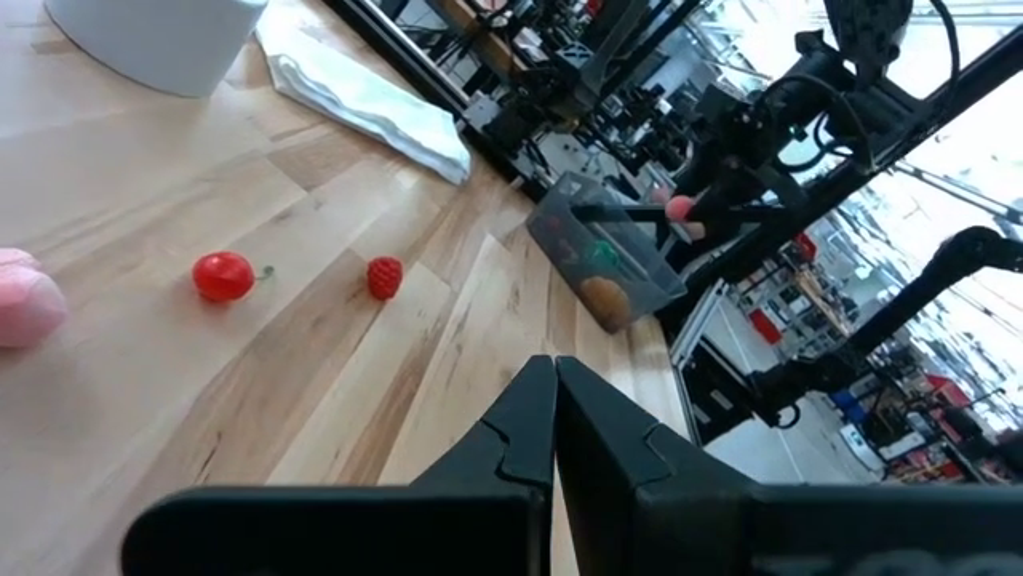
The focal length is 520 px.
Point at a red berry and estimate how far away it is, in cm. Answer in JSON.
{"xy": [386, 266], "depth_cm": 33.8}
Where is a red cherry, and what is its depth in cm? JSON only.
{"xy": [221, 271], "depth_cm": 23.9}
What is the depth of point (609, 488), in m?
0.067
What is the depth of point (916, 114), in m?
0.510
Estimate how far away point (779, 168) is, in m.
0.533
